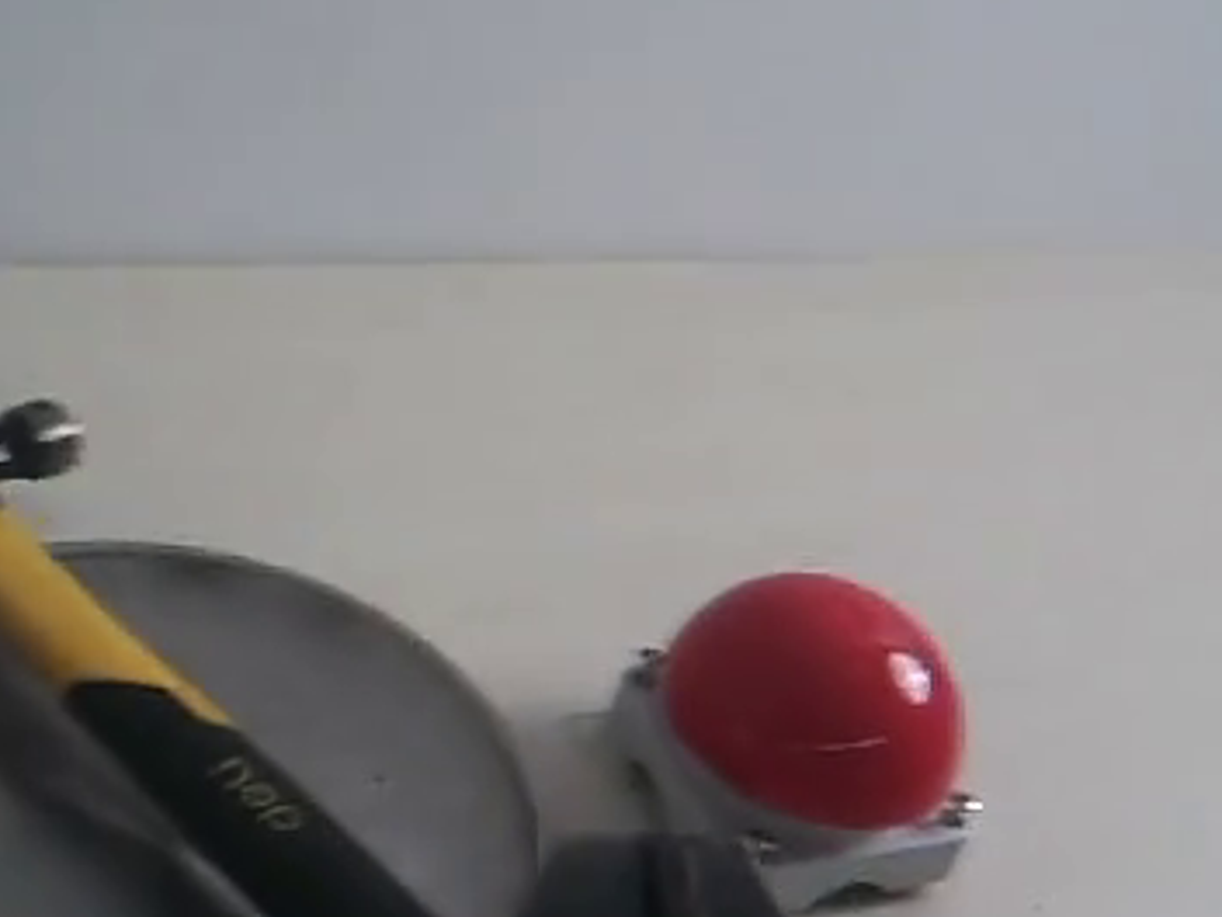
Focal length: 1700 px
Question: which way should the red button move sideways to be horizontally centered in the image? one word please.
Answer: left

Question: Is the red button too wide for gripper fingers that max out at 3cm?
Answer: yes

